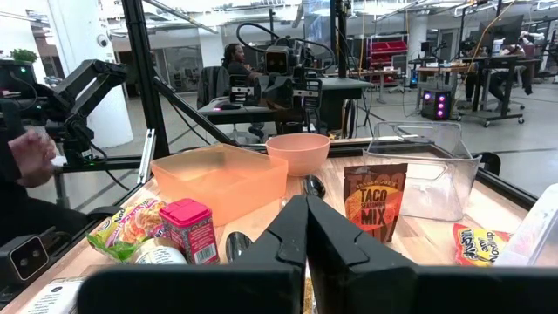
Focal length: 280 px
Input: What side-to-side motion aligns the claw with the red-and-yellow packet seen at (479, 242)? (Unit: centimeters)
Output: 22.0 centimeters to the right to line up with the red-and-yellow packet seen at (479, 242).
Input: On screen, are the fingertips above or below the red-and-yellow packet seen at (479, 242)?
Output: The fingertips appear above the red-and-yellow packet seen at (479, 242) in the photo.
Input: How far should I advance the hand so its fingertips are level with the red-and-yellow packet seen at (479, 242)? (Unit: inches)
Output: The red-and-yellow packet seen at (479, 242): 6.8 inches.
